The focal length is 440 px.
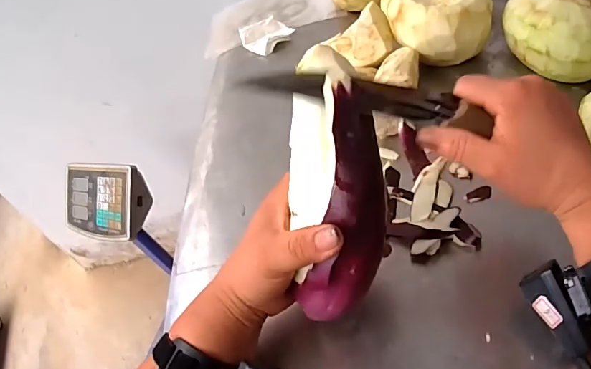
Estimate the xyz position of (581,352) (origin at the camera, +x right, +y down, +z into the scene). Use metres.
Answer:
(0.199, 0.115, 0.243)

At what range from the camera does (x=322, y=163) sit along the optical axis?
0.254 meters

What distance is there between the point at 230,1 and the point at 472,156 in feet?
2.532

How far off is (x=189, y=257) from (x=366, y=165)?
0.240 metres

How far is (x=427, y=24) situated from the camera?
46.0 cm

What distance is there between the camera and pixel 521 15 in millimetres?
429

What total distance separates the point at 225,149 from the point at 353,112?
30.1 cm

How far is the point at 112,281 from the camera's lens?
1.558 metres

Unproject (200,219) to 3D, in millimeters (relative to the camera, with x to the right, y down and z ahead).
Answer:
(-100, 36, 458)

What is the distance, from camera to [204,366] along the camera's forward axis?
0.891 feet

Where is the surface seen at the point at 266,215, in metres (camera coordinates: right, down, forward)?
(-0.020, 0.021, 0.297)

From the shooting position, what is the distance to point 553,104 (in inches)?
9.44

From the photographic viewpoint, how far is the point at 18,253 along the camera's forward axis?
1918 millimetres

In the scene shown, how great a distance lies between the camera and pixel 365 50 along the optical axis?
51.1 cm

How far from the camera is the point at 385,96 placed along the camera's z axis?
0.262 meters
